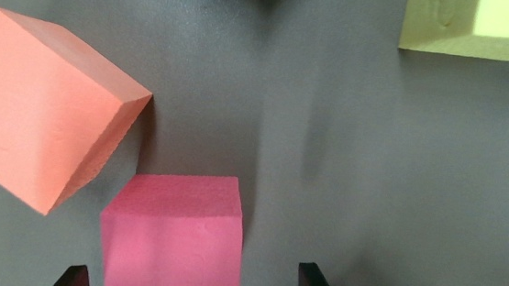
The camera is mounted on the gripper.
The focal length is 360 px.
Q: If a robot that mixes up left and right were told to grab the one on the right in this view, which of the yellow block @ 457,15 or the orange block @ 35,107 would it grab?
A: the orange block
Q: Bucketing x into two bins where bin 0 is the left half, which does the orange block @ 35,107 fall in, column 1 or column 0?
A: column 0
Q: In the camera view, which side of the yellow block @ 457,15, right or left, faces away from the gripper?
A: right
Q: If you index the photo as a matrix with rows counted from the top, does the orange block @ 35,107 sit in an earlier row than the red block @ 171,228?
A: yes
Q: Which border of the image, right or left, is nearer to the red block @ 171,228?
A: left
